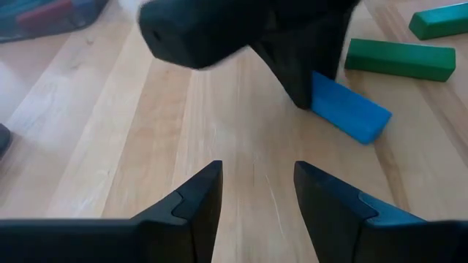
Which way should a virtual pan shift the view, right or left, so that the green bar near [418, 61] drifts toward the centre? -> Right
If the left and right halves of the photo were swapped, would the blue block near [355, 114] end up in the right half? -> No
